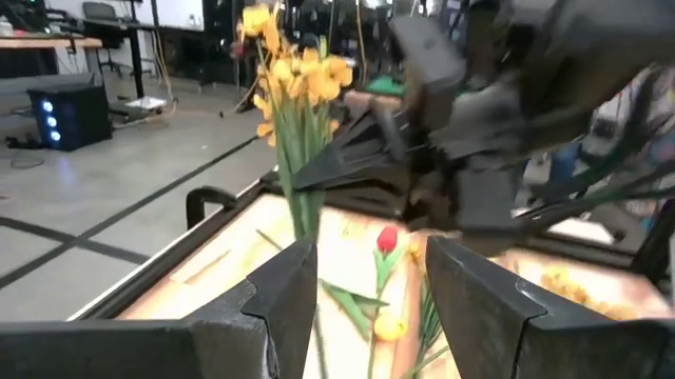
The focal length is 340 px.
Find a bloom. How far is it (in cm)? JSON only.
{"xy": [390, 326], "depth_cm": 41.7}
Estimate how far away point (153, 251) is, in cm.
183.4
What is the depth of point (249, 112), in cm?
454.3
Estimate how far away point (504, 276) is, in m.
0.075
